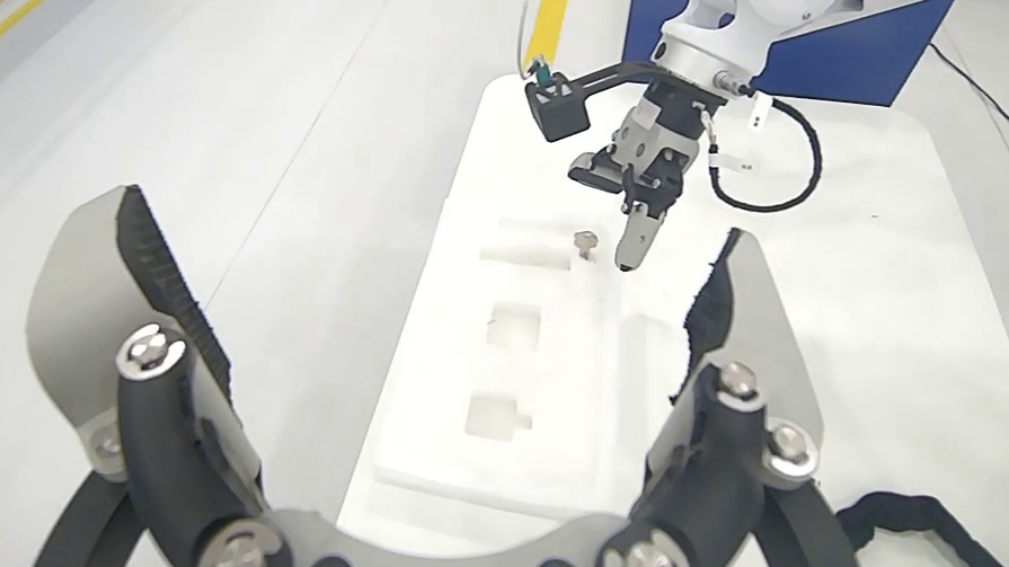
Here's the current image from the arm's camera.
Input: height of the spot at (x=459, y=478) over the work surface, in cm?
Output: about 2.8 cm
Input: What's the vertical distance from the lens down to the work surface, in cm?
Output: about 51.3 cm
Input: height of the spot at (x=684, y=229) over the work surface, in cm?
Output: about 0.0 cm
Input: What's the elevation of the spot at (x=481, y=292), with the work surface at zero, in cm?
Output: about 3.2 cm
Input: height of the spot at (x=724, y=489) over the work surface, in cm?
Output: about 43.2 cm
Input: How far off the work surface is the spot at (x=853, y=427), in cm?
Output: about 0.0 cm
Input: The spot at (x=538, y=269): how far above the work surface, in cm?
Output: about 3.0 cm
